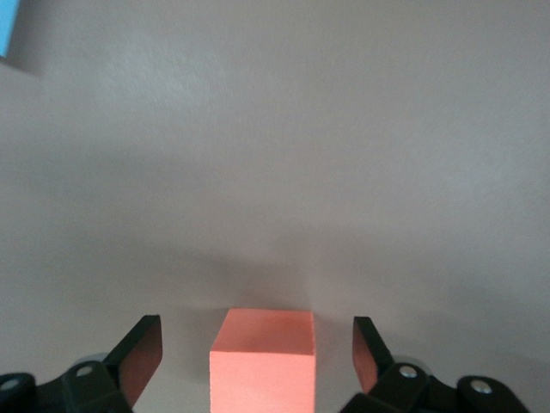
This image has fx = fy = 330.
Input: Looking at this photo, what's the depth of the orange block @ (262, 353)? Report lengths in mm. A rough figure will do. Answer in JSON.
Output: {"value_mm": 192}
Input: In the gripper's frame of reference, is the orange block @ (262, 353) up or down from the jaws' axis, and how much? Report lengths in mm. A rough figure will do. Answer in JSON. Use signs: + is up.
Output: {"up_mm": -23}
